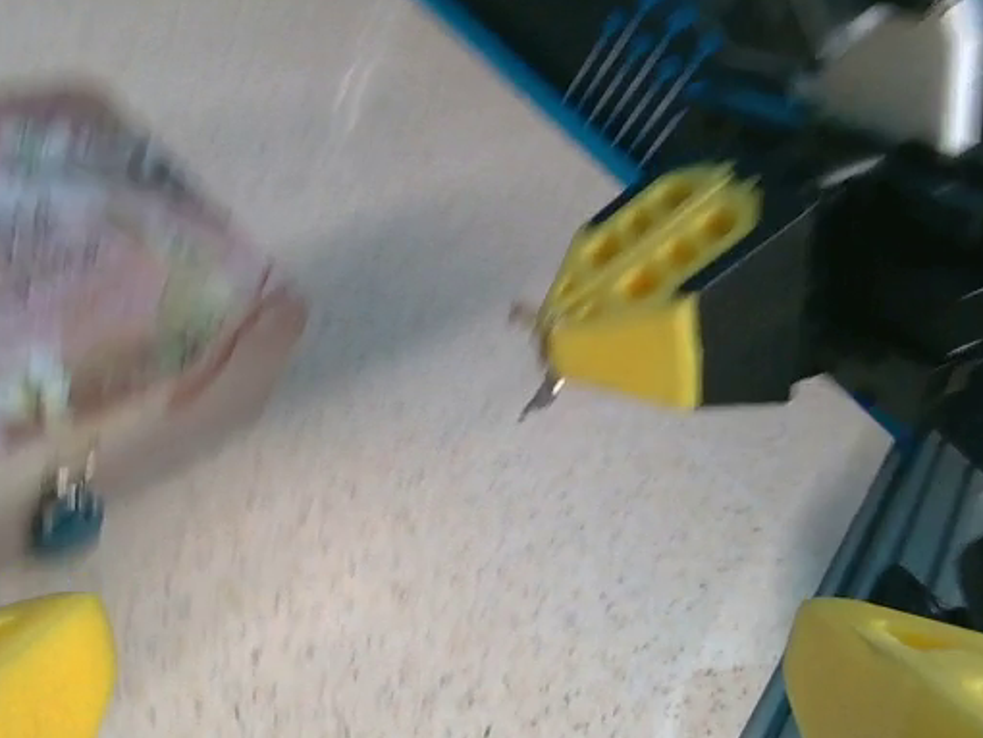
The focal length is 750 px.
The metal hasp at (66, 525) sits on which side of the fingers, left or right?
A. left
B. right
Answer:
A. left
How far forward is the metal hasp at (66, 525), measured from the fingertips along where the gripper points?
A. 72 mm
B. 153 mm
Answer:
B. 153 mm
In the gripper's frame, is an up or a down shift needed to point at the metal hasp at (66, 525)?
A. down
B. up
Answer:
A. down
